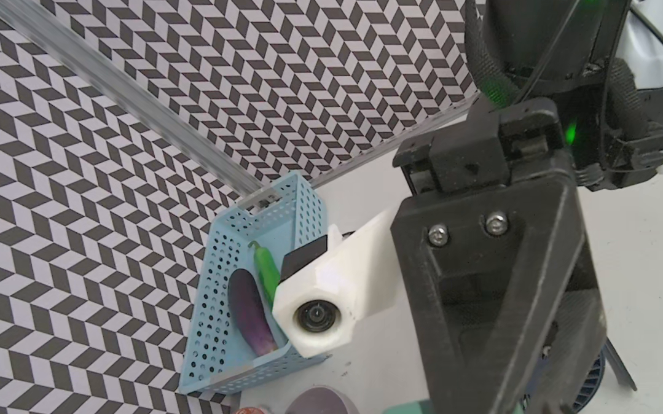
Question: How far is the point at (11, 78) beyond the point at (341, 289) as seen from the camera in meters?
Answer: 0.392m.

Question: More than 0.3m between the camera and the point at (321, 211)? (Y/N)
Answer: Y.

Question: What distance separates the point at (188, 40) from the camera in meters?
Answer: 0.631m.

